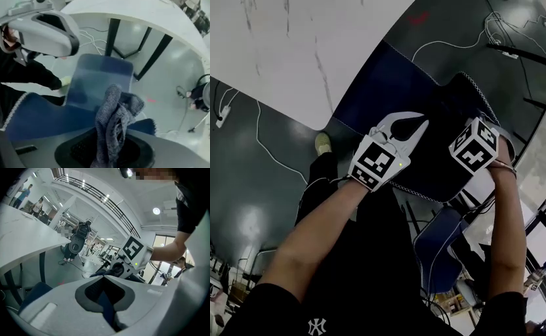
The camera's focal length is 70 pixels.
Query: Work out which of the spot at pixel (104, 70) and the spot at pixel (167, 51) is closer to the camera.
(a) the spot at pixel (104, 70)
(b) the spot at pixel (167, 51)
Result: (a) the spot at pixel (104, 70)
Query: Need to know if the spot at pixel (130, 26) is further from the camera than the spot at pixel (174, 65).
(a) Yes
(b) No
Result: (a) Yes
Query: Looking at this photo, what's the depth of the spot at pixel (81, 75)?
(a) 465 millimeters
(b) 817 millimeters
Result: (a) 465 millimeters
